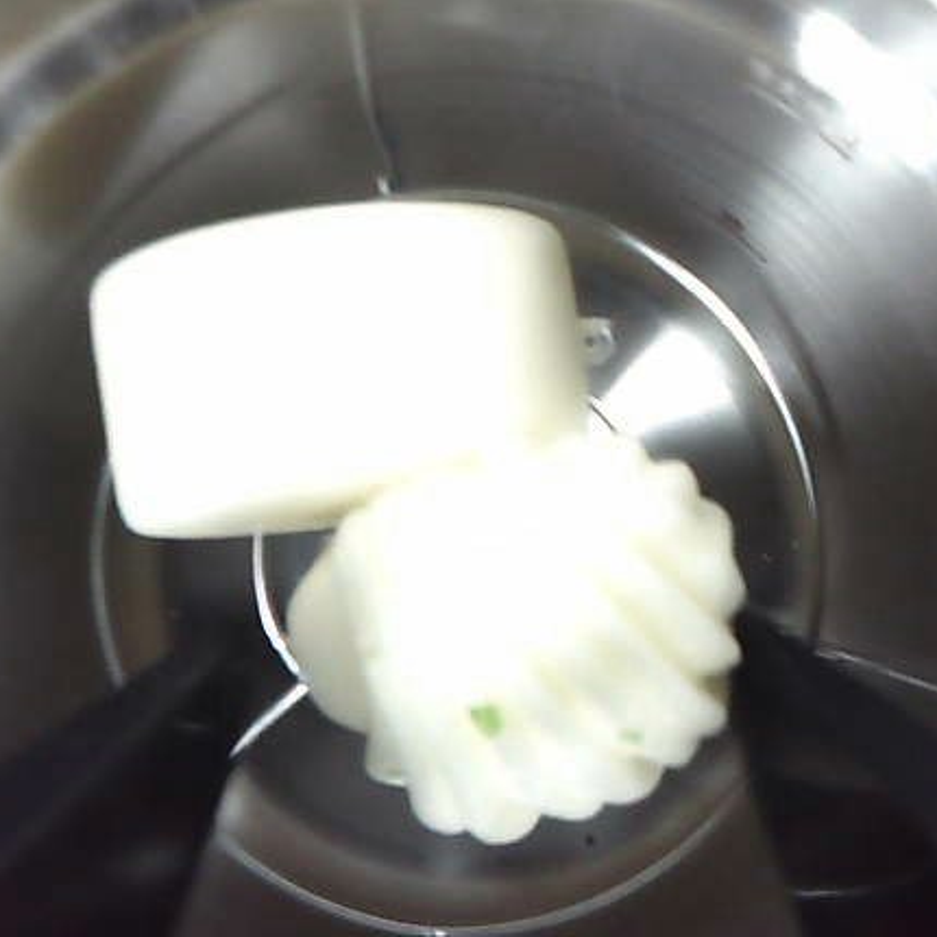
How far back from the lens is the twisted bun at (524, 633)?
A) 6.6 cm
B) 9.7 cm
B
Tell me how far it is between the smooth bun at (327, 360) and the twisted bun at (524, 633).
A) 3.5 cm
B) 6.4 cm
A
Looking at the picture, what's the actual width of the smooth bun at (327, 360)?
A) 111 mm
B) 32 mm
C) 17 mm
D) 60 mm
B
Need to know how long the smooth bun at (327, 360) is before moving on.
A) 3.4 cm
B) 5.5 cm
B
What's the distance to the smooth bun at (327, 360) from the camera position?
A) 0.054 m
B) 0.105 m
B
